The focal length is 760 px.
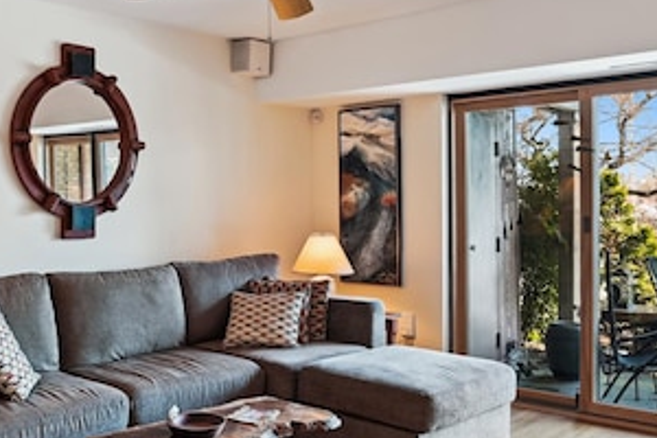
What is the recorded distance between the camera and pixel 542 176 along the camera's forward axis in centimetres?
529

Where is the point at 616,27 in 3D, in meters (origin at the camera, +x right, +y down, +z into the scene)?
(1.38, -0.94, 4.17)

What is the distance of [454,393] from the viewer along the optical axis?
368 centimetres

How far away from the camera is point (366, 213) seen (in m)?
5.75

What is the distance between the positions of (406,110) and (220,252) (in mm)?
1637

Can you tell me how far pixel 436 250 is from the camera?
215 inches

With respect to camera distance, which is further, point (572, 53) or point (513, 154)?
point (513, 154)

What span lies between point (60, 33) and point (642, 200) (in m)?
3.52

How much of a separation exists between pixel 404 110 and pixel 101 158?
221 centimetres

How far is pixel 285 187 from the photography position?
19.2 feet

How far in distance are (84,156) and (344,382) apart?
6.47ft

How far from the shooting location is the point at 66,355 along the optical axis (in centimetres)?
376

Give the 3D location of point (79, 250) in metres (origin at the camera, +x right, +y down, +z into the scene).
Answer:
(-1.46, 0.18, 4.31)

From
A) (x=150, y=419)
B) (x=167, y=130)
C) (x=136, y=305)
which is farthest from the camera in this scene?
(x=167, y=130)

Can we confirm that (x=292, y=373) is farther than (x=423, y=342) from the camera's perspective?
No

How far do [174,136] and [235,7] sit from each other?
94cm

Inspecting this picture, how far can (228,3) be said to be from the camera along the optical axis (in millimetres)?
4378

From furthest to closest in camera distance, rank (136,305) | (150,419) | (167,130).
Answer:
(167,130)
(136,305)
(150,419)

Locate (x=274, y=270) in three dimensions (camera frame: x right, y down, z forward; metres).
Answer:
(-0.37, 0.34, 5.09)

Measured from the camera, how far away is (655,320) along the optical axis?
4.86 metres

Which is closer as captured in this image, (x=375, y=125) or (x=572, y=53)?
(x=572, y=53)

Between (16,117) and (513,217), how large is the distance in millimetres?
3310

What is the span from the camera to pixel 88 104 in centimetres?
437
